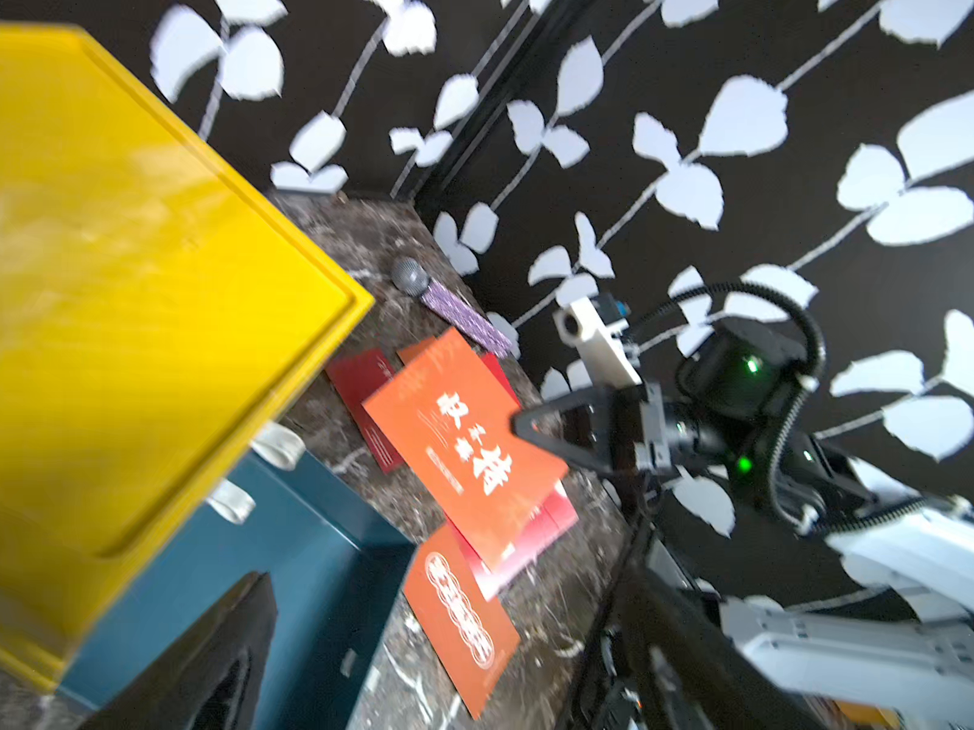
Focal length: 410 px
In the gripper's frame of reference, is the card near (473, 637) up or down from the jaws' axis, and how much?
In the gripper's own frame, the vertical correction needed to align with the card near (473, 637) is 34.9 cm down.
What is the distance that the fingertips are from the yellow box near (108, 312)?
That's about 15.1 cm.
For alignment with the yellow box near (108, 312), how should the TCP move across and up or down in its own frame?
Move the gripper 12.4 cm to the left and 3.2 cm up.
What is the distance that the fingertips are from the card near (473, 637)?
That's about 40.0 cm.
